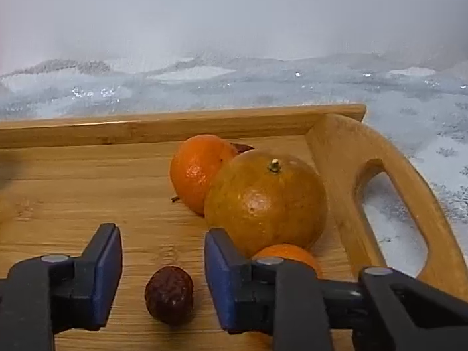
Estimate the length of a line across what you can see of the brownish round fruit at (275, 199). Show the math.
True span ≈ 5.1 cm
Opposite edges: (204, 211), (324, 192)
Span in pixels = √((324 - 204)² + (211 - 192)²) = 121 px
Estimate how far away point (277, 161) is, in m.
0.199
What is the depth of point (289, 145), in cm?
30.9
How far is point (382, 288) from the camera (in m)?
0.081
